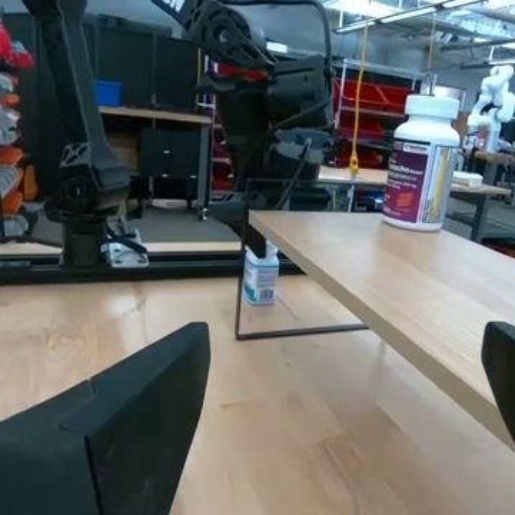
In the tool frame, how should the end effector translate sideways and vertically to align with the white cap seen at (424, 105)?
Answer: Right 10.8 centimeters / up 3.8 centimeters
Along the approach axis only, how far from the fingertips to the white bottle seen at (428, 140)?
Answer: 36.4 centimeters
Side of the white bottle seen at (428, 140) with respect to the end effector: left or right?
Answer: Right
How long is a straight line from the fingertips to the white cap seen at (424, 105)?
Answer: 39.4 centimeters
